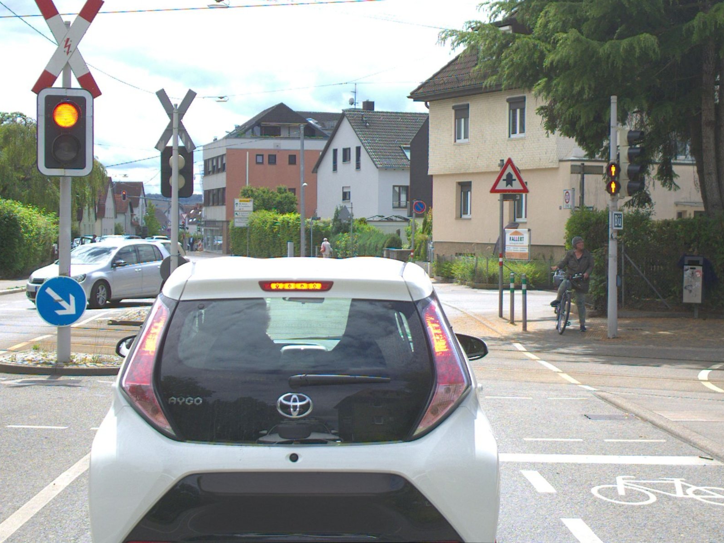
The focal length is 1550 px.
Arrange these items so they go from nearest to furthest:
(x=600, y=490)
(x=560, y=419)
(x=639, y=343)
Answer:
(x=600, y=490)
(x=560, y=419)
(x=639, y=343)

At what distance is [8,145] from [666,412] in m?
63.9

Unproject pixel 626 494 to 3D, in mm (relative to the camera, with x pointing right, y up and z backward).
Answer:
(1676, -1402, -9839)

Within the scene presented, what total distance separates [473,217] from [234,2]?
20388 mm

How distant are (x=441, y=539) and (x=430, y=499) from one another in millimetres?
164

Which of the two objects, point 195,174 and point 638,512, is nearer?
point 638,512

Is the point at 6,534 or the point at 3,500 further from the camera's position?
the point at 3,500

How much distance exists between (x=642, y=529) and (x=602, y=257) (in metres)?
18.8

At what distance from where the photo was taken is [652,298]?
96.5 feet

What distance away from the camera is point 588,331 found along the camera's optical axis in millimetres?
27147

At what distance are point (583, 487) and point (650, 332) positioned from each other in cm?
1708

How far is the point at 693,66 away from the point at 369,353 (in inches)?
963

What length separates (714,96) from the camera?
93.4 feet

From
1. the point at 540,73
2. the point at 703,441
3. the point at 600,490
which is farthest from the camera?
the point at 540,73

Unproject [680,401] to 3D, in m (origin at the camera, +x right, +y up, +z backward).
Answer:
(3.43, -1.39, -16.73)

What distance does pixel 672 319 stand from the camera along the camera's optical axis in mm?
28988

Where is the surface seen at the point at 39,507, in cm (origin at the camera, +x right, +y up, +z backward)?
(-186, -135, -892)

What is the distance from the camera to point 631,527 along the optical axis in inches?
340

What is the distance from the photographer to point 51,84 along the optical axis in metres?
18.0

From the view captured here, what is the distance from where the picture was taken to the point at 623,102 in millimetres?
27226

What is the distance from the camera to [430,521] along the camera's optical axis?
579cm

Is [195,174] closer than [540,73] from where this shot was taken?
No

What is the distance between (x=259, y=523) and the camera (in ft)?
19.2
